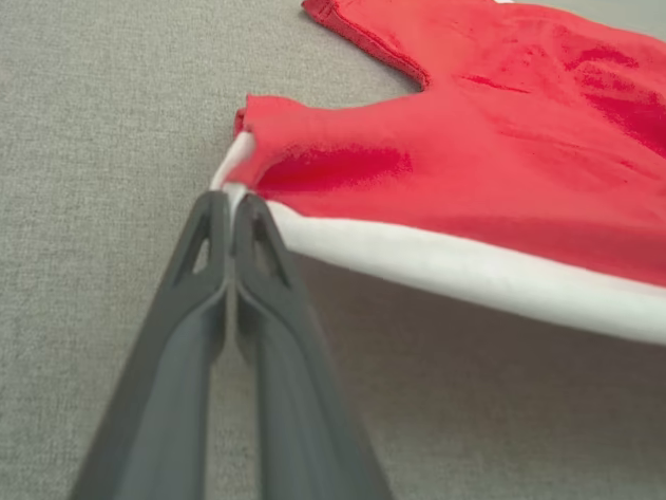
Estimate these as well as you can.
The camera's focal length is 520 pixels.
I want to know how far pixel (84, 187) is from pixel (604, 82). (in centimetres)
29.3
Report the depth value at pixel (33, 385). (in centimetres)
14.3
depth of pixel (84, 187)
(in centimetres)
18.3
Tell me how far into the scene pixel (258, 61) sits, measured from the camera. (in centimetres)
26.5
